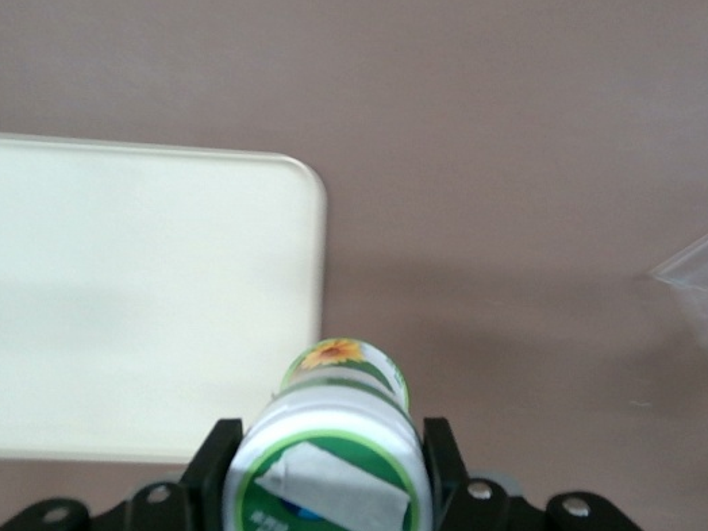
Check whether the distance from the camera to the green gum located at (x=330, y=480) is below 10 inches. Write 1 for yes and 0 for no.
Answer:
1
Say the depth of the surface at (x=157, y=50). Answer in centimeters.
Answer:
The depth is 40.3 centimeters.
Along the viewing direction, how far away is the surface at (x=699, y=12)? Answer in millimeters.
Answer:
The depth is 408 millimeters.
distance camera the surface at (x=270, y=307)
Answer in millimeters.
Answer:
Depth: 445 millimeters.
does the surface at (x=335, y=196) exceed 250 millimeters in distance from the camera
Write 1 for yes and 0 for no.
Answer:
1
